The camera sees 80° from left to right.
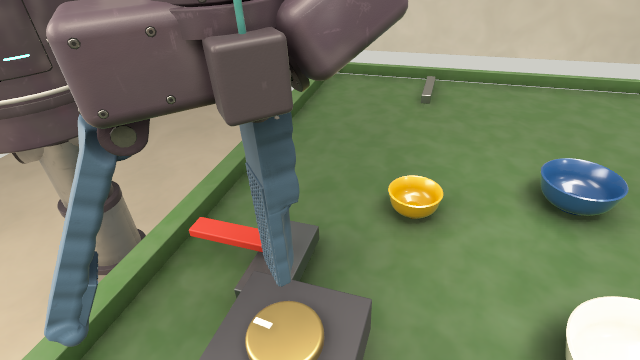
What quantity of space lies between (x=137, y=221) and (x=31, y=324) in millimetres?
606

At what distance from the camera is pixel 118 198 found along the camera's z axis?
0.818 m

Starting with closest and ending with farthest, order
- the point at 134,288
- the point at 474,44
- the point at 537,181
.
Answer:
the point at 134,288 → the point at 537,181 → the point at 474,44

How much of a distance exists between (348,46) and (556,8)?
4.077 m

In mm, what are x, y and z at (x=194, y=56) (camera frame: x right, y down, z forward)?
(-54, -53, 164)

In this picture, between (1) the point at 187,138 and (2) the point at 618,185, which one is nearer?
(2) the point at 618,185

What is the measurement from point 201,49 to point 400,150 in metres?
0.613

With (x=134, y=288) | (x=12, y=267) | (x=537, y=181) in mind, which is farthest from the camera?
(x=12, y=267)

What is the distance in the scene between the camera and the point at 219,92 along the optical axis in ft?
0.518

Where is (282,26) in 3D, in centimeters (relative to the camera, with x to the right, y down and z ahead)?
(-1.6, -6.7, 16.5)

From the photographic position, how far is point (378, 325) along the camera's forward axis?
16.95 inches

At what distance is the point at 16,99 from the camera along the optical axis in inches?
21.64

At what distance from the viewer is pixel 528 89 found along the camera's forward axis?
0.952 meters

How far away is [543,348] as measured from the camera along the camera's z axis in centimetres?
39.9

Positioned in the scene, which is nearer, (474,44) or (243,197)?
(243,197)

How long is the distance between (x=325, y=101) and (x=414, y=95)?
225 mm

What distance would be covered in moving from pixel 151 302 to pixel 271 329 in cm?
21.5

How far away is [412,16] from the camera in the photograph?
3777 mm

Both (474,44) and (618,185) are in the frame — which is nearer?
(618,185)

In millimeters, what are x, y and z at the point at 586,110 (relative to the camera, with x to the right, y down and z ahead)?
(592, -155, 843)

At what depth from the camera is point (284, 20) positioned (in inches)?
6.44

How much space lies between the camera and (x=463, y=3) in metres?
3.572

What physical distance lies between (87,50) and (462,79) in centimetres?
100.9
